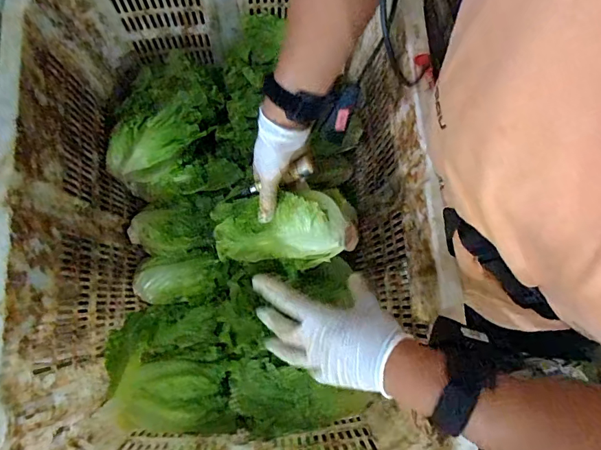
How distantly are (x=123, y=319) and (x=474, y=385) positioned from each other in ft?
1.77

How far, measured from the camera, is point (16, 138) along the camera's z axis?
16.93 inches

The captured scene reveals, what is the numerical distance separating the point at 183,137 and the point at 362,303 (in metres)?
0.39

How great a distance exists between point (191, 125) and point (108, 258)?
0.24 meters

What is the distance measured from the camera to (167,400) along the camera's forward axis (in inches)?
22.83

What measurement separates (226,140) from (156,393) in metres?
0.40

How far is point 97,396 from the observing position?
0.56 metres

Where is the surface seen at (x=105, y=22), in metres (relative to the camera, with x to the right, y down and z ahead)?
(-0.289, -0.299, 0.608)

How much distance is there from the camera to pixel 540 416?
303mm

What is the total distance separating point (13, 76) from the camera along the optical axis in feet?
1.41

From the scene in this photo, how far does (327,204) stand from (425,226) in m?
0.11

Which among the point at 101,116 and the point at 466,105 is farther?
the point at 101,116

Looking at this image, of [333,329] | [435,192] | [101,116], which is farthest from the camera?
[101,116]

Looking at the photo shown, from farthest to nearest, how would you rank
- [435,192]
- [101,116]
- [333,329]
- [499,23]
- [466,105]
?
[101,116], [435,192], [333,329], [466,105], [499,23]

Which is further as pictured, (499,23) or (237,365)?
(237,365)

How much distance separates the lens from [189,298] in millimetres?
671

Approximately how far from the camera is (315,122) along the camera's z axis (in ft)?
1.52

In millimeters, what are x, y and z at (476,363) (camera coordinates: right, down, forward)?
(142, 113, 348)

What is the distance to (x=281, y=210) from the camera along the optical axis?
0.51 m

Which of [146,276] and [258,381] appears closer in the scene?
[258,381]

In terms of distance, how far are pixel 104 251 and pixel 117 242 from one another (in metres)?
0.04

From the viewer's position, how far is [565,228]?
0.23 m

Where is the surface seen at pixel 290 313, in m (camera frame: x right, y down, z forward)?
(-0.010, 0.087, 0.416)
